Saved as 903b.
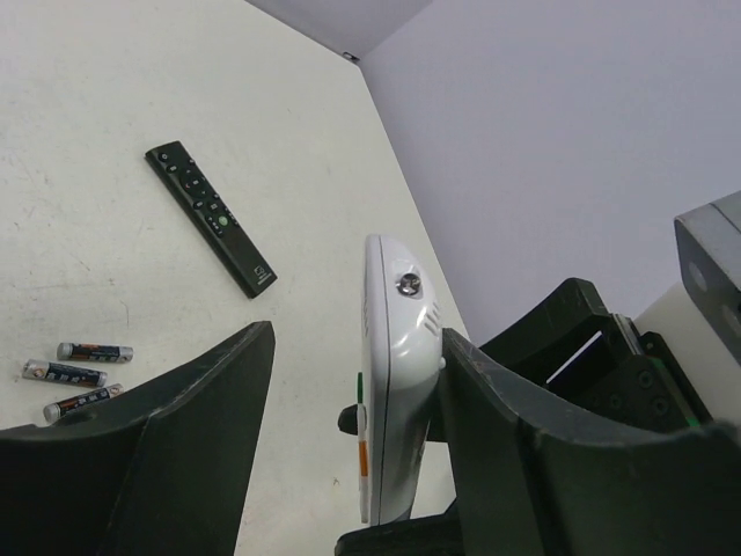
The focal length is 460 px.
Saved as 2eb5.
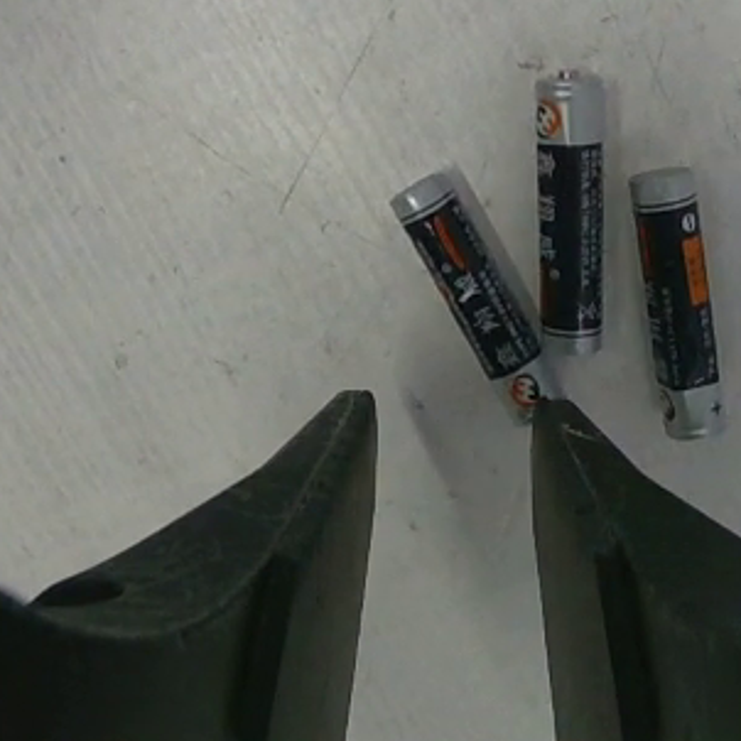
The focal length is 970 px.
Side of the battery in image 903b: left.
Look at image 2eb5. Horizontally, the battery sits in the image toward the right.
